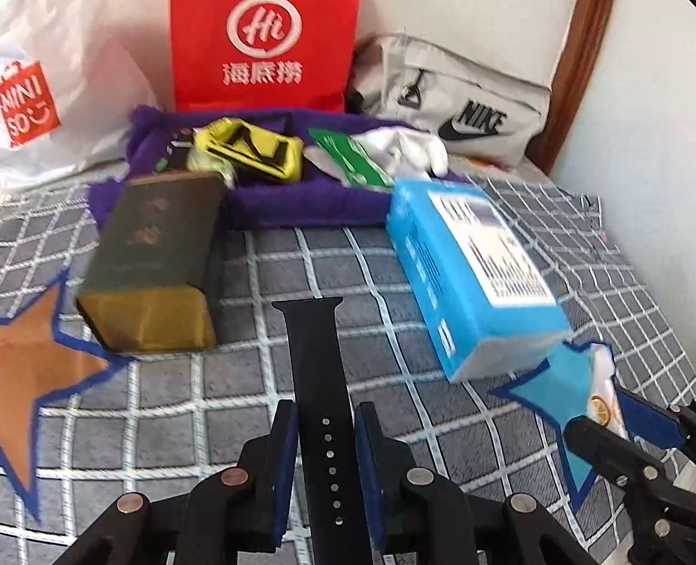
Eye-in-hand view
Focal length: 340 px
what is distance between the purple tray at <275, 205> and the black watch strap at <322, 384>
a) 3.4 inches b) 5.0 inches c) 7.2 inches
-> c
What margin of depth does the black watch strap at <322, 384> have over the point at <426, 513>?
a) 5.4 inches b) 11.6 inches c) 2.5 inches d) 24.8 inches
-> c
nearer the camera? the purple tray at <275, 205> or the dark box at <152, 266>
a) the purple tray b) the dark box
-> b
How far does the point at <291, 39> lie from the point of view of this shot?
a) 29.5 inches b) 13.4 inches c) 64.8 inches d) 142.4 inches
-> b
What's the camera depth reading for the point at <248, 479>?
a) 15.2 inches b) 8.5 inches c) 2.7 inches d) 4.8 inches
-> c
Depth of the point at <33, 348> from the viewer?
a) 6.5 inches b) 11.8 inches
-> a
